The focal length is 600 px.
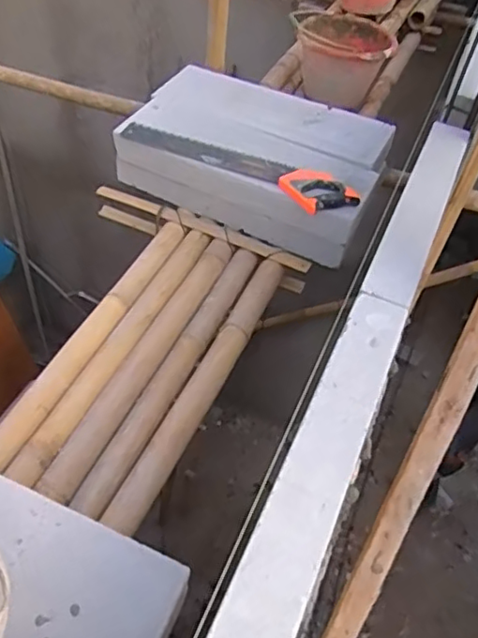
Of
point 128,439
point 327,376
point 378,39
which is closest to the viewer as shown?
point 327,376

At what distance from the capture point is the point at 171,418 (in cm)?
105.9

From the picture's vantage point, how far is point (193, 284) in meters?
1.270

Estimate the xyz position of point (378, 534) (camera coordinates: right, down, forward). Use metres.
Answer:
(0.188, 0.290, 0.815)

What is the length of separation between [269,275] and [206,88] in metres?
0.528

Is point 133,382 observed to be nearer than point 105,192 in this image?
Yes

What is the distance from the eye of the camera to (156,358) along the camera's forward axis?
1155 mm

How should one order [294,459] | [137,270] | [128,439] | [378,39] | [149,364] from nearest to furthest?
[294,459], [128,439], [149,364], [137,270], [378,39]

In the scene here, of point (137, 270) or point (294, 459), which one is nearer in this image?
point (294, 459)

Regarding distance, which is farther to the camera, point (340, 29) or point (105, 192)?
point (340, 29)

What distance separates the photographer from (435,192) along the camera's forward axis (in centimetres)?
103.5

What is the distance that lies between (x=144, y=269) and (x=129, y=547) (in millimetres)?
647

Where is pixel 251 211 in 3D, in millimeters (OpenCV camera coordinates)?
(28, -241, 1328)

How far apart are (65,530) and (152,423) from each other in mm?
294

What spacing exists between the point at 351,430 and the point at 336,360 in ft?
0.339

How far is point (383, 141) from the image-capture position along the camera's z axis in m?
1.357

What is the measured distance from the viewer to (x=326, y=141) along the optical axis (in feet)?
4.491

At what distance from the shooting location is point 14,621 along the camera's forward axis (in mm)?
709

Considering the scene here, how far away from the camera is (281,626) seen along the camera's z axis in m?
0.559

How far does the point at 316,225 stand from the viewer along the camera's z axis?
1.298 meters

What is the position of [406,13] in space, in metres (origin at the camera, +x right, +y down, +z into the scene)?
(0.588, -1.072, 2.069)

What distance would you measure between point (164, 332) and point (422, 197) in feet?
1.803

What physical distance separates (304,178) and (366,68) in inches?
22.68
